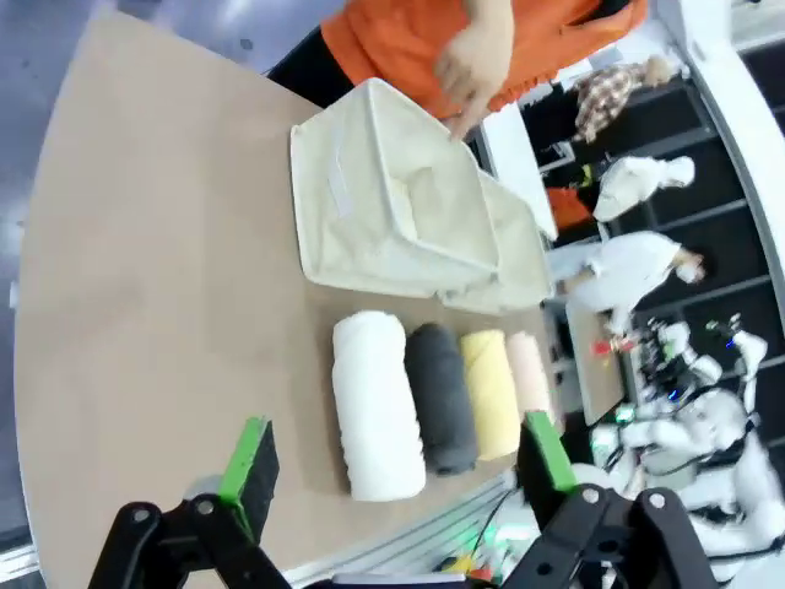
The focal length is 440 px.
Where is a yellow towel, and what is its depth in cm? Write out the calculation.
Position in the image: (488, 373)
Opposite edges: (481, 331), (502, 456)
Size in the image = sqrt((502 - 481)**2 + (456 - 331)**2) = 127 px
True size ~ 21.0 cm
Distance from the camera = focal length * true size / size in the image = 440 * 21.0 / 127 = 72.8 cm
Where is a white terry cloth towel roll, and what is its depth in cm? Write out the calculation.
Position in the image: (374, 404)
Opposite edges: (362, 312), (390, 499)
Size in the image = sqrt((390 - 362)**2 + (499 - 312)**2) = 189 px
True size ~ 20.3 cm
Distance from the camera = focal length * true size / size in the image = 440 * 20.3 / 189 = 47.3 cm
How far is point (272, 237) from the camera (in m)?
0.483
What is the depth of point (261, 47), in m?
1.833
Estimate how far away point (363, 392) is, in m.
0.453
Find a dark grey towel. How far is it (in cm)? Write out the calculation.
Position in the image: (434, 361)
Opposite edges: (425, 324), (457, 473)
Size in the image = sqrt((457 - 425)**2 + (473 - 324)**2) = 152 px
True size ~ 20.6 cm
Distance from the camera = focal length * true size / size in the image = 440 * 20.6 / 152 = 59.6 cm
